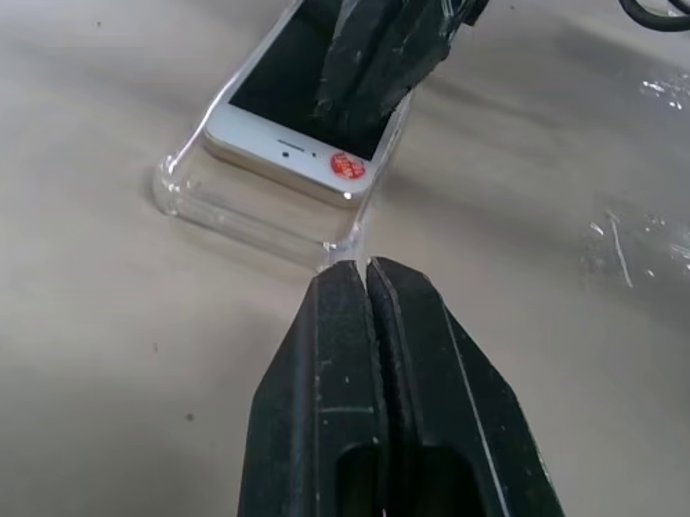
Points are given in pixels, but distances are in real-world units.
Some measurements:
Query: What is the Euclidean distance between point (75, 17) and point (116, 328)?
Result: 0.137 m
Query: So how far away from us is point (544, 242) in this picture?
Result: 0.189 m
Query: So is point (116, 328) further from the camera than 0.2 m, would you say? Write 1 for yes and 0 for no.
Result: 0
